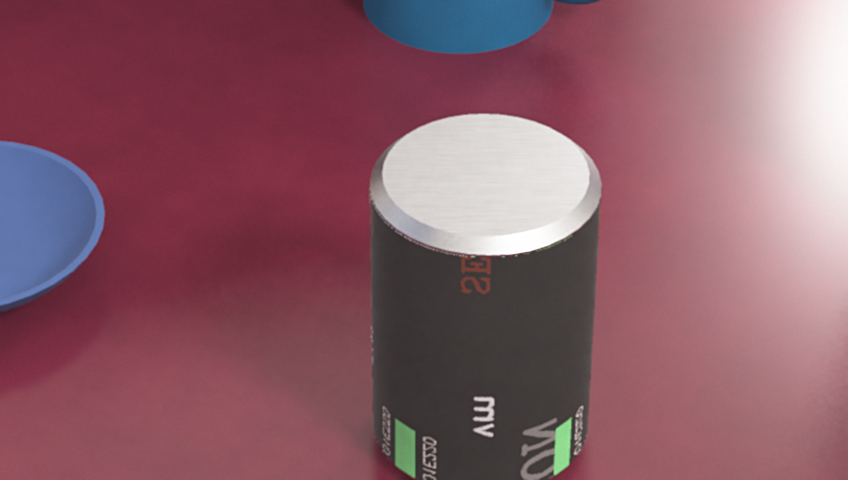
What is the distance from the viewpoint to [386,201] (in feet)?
2.574

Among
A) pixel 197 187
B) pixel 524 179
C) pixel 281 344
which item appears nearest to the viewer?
pixel 524 179

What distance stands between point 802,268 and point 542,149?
0.557 ft

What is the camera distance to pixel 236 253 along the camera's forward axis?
940 mm

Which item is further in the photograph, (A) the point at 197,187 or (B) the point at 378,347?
(A) the point at 197,187

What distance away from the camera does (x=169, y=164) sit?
0.985m

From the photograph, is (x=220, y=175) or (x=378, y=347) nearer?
(x=378, y=347)

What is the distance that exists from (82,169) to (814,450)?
0.313 metres

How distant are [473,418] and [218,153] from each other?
22.6 centimetres

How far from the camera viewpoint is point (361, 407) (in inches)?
34.29

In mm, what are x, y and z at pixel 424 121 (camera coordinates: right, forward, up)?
(0, 1008, 48)

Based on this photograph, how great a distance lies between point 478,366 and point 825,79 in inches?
11.80

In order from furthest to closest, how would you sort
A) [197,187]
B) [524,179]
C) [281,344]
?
1. [197,187]
2. [281,344]
3. [524,179]

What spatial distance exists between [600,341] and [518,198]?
0.130m

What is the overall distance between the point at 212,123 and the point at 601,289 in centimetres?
18.5

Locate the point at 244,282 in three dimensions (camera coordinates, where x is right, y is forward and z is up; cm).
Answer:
(-6.7, 92.6, -1.6)

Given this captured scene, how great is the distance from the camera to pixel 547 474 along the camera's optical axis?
0.834 meters

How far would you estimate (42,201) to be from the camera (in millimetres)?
950

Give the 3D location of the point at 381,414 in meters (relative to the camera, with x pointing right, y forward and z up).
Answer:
(-0.014, 0.837, -0.059)

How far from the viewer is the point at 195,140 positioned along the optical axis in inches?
39.27

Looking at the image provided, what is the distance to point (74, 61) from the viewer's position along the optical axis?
1.042 m

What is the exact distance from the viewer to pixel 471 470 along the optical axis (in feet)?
2.701
